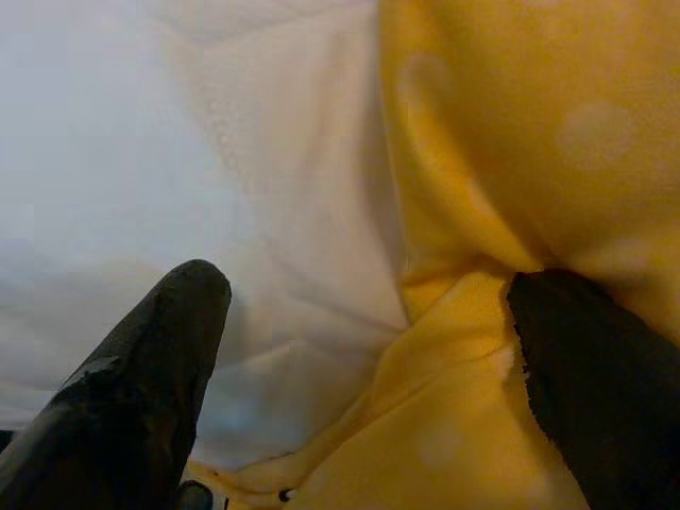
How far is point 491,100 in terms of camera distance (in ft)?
0.246

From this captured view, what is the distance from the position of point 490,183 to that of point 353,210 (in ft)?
0.164

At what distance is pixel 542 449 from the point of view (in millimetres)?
87

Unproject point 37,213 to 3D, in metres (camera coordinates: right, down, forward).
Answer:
(-0.080, -0.010, 0.114)

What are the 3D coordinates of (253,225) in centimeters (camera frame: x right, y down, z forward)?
(-2.5, -0.7, 12.4)

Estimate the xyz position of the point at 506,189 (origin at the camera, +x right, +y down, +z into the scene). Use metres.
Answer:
(0.032, -0.012, 0.084)

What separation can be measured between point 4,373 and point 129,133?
8.1cm

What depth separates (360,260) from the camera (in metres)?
0.129

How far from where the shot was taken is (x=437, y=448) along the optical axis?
0.306 ft

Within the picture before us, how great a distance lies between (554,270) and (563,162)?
28mm

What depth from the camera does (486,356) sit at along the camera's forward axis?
3.98 inches

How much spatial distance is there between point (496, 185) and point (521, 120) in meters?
0.015

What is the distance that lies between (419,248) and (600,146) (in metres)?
0.046

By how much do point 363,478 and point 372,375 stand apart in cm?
4.2

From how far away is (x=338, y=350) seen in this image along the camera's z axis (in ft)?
0.445

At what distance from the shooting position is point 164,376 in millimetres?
68

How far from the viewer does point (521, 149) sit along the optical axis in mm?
76

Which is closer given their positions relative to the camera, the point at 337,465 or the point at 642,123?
the point at 642,123

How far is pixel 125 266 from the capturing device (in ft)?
0.389

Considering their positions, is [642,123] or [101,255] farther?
[101,255]
